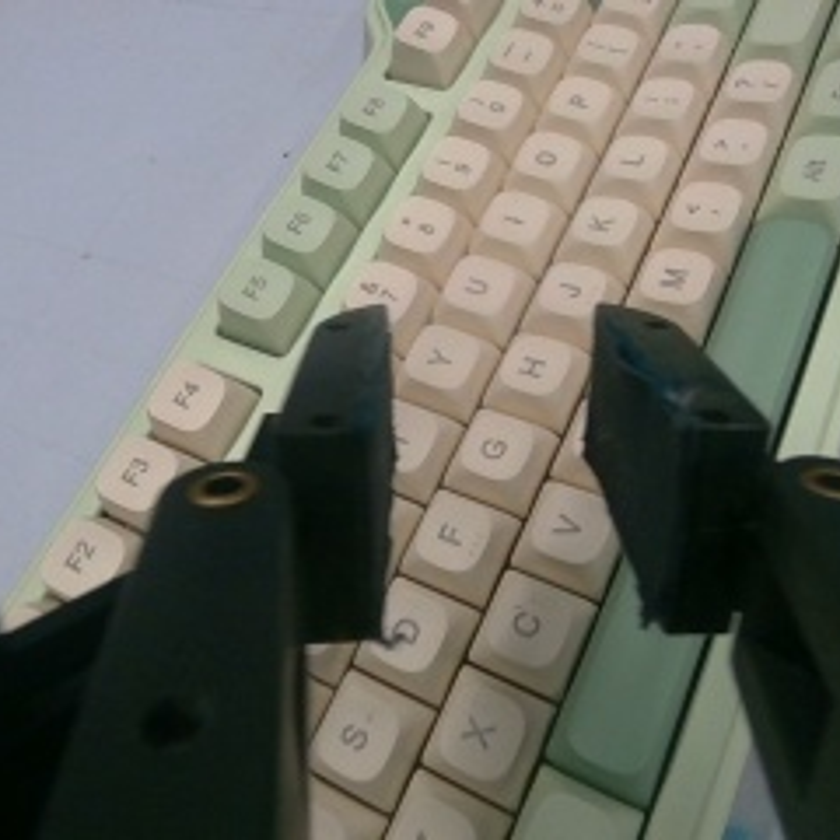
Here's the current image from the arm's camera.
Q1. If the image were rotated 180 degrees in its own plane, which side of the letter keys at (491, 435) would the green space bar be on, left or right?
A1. left

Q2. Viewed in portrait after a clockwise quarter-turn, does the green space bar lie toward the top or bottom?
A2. bottom

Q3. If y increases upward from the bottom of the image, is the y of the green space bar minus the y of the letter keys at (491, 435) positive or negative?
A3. positive

